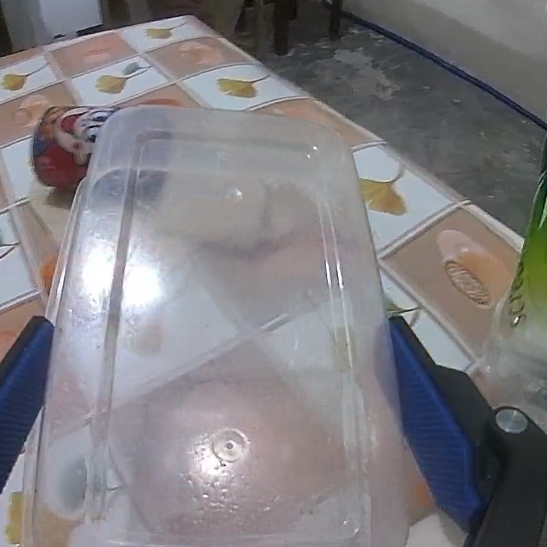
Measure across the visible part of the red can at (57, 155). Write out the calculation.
True size ~ 6.8 cm
Edges: (43, 185), (82, 106)
Size in the image = sqrt((82 - 43)**2 + (185 - 106)**2) = 88 px
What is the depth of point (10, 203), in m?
0.368
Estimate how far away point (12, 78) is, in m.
0.546
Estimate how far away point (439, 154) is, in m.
1.119
